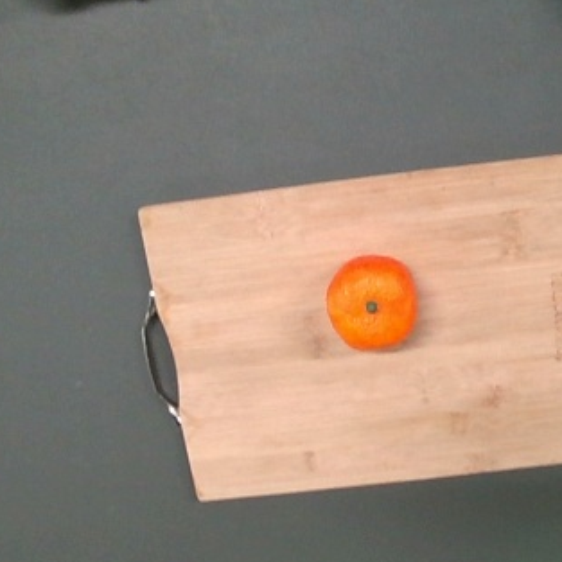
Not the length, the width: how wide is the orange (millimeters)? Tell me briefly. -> Around 60 millimetres across.
